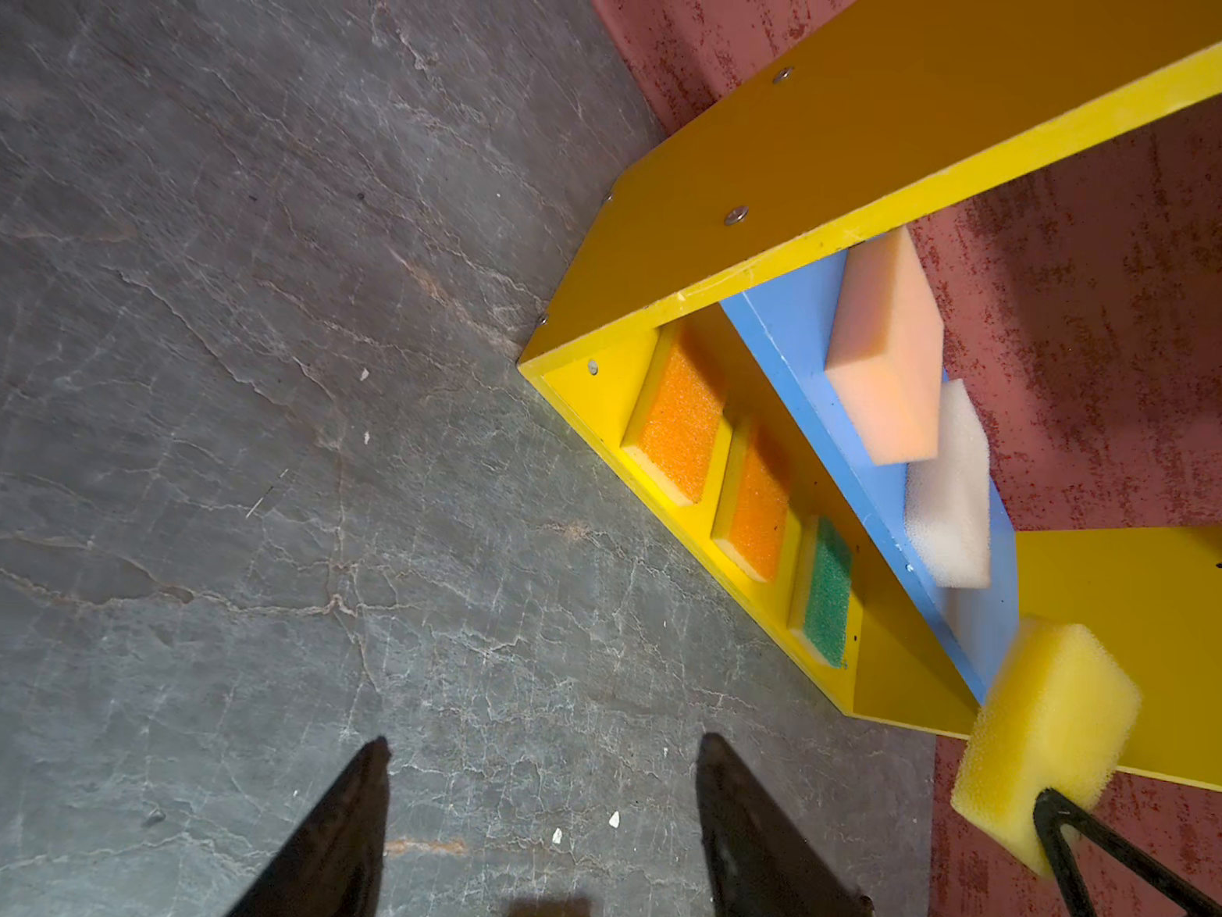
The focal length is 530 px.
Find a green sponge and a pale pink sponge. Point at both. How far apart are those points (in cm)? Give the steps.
Green sponge: pixel (822, 583), depth ~ 48.9 cm
Pale pink sponge: pixel (947, 505), depth ~ 30.4 cm
Gap in the image plane ~ 8.5 cm
Depth gap = 48.9 - 30.4 = 18.5 cm
Total distance = sqrt(gap in the image plane**2 + depth gap**2) = sqrt(8.5**2 + 18.5**2) = 20.4 cm
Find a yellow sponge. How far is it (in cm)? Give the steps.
Location: (1056, 717)
Edge pixels: (997, 840), (1096, 639)
Apparent size = sqrt((1096 - 997)**2 + (840 - 639)**2) = 224 px
Actual size ~ 11.4 cm
Distance = focal length * actual size / apparent size = 530 * 11.4 / 224 = 27.0 cm
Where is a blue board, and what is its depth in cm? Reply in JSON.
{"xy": [780, 317], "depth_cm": 24.0}
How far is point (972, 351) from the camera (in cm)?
53.3
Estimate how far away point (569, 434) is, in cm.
34.6
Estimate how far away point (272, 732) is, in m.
0.21
